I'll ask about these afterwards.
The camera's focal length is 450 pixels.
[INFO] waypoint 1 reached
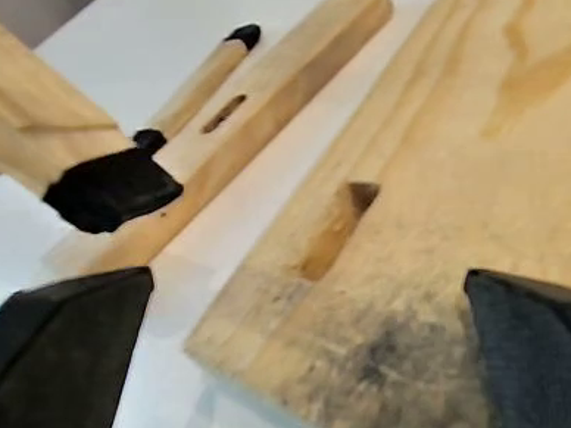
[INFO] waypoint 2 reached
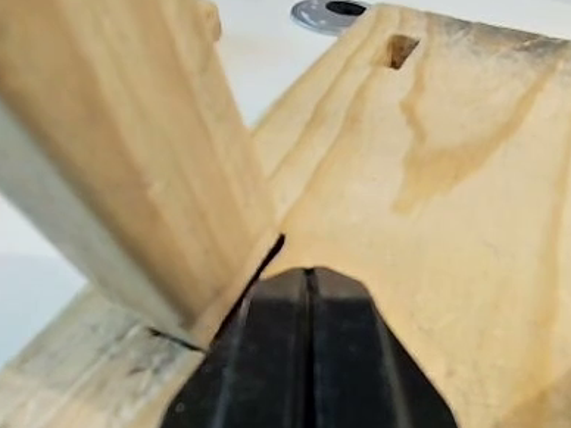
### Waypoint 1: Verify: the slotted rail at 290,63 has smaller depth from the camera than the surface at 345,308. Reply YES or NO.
NO

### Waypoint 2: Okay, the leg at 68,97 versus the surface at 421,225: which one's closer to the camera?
In the depth comparison of the leg at 68,97 and the surface at 421,225, the closer one is the leg at 68,97.

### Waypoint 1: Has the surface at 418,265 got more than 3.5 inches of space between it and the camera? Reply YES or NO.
YES

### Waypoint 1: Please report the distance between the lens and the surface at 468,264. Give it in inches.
The surface at 468,264 has a depth from the camera of 4.3 inches.

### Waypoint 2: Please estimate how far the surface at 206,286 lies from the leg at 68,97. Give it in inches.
Taking depth into account, the surface at 206,286 and the leg at 68,97 are 1.6 inches apart.

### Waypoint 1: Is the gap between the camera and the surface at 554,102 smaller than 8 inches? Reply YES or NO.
YES

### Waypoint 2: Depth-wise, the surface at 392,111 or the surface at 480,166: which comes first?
For the surface at 392,111 versus the surface at 480,166, closer to the camera is the surface at 480,166.

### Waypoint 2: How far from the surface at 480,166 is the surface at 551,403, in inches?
In the real scene, the surface at 551,403 and the surface at 480,166 are separated by 2.9 inches, point to point.

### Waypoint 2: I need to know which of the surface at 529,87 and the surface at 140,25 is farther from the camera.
Of the surface at 529,87 and the surface at 140,25, the camera is farther from the surface at 529,87.

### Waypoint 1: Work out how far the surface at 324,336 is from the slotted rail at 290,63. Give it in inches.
The Euclidean distance from the surface at 324,336 to the slotted rail at 290,63 measures 6.8 inches.

